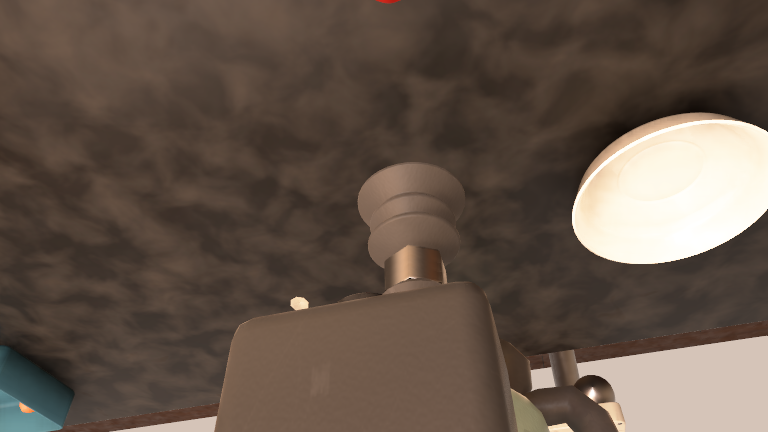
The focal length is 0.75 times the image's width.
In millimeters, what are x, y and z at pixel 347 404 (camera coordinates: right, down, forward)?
(-4, 19, 60)

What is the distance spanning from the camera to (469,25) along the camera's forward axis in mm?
393

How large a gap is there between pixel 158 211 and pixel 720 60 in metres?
0.47

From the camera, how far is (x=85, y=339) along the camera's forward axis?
2.206ft

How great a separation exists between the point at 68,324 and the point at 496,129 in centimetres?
51.6

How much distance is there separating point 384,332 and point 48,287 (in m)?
0.64

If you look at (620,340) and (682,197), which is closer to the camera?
(682,197)

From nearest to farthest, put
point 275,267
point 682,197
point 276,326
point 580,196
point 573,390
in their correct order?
point 276,326, point 573,390, point 580,196, point 682,197, point 275,267

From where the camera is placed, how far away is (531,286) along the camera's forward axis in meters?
0.61

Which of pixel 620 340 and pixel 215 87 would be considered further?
pixel 620 340

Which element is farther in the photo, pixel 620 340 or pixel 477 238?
pixel 620 340

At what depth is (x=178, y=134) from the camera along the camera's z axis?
1.501 feet

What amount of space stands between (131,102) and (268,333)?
0.42m

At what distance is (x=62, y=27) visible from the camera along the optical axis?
15.37 inches

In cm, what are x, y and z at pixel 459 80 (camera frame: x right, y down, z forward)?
(5.5, -9.9, 42.5)

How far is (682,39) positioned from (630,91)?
48 mm

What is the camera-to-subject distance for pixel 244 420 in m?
0.06

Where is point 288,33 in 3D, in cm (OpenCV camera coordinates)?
(-6.5, -12.4, 39.6)

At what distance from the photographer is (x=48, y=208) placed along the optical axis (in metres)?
0.52

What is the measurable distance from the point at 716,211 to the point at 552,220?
13.6 centimetres

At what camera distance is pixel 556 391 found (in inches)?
3.68

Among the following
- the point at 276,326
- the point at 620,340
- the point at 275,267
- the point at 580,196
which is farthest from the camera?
the point at 620,340

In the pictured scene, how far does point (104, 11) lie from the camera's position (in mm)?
383
